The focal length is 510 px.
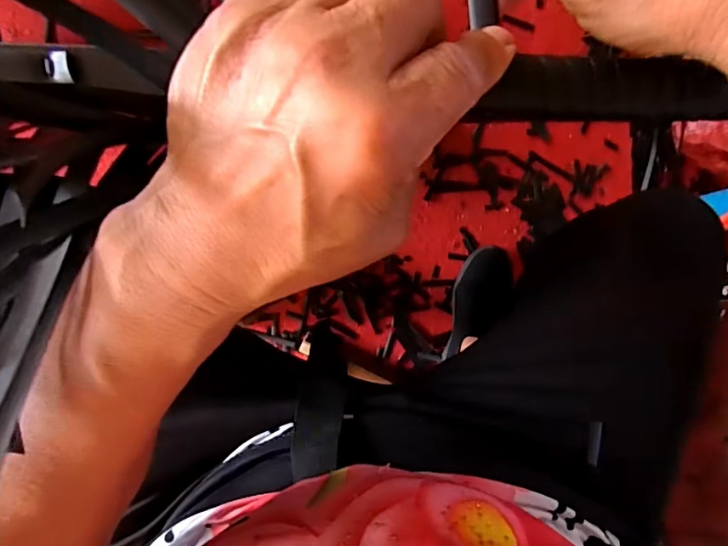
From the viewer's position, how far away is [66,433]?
0.172 metres

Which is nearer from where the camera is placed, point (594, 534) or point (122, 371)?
point (122, 371)

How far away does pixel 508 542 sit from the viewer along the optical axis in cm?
22.9

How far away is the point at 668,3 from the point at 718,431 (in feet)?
2.978

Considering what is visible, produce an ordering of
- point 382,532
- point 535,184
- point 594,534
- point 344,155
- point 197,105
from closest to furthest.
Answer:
1. point 344,155
2. point 197,105
3. point 382,532
4. point 594,534
5. point 535,184

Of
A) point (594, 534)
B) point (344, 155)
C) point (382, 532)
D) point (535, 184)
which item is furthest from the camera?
point (535, 184)

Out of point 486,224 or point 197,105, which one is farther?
point 486,224

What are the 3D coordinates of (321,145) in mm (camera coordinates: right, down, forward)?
(-10, -31, 131)

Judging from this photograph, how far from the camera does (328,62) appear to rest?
0.131 metres

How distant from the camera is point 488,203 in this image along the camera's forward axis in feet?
2.602

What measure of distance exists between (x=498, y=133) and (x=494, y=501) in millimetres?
649

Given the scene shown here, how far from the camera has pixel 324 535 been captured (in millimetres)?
215

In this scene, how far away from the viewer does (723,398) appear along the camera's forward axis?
82.0cm

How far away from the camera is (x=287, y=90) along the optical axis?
0.444 ft

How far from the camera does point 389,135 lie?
0.431 feet

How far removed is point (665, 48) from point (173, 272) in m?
0.166

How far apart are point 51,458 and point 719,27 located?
245 mm

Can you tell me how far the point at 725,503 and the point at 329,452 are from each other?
0.862 meters

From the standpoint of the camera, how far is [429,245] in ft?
2.593

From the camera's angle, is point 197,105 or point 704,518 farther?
point 704,518

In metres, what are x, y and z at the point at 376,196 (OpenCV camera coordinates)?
(0.004, -0.020, 0.139)

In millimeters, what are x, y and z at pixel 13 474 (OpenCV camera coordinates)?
(-114, 67, 175)

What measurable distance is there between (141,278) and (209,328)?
0.024 meters
